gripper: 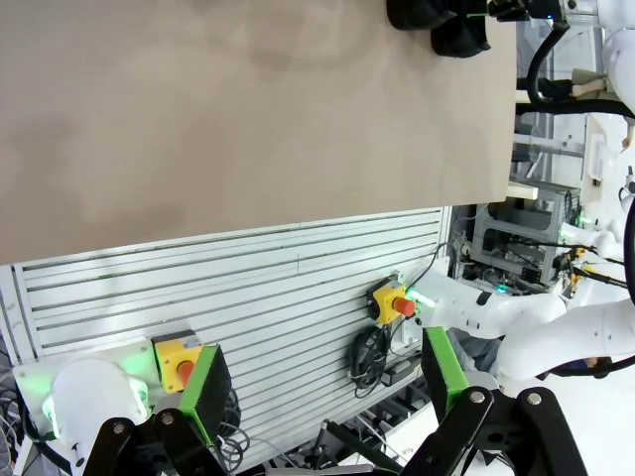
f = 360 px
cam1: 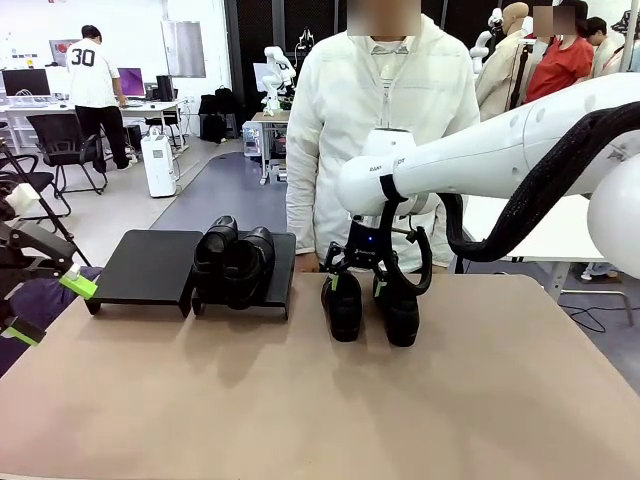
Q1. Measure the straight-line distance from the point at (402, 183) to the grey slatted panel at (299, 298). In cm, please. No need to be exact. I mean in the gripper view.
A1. About 30 centimetres.

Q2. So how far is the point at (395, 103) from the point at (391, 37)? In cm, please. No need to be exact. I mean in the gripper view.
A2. About 11 centimetres.

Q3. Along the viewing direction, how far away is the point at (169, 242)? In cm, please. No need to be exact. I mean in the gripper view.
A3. About 51 centimetres.

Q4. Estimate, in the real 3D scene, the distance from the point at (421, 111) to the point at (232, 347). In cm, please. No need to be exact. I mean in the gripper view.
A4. About 54 centimetres.

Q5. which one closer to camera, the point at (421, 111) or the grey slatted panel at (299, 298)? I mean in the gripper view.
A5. The point at (421, 111).

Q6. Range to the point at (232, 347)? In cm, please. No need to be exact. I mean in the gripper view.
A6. About 63 centimetres.

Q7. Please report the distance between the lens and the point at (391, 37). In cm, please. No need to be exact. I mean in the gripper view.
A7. About 50 centimetres.

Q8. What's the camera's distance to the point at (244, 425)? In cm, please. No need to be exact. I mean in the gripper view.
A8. About 69 centimetres.

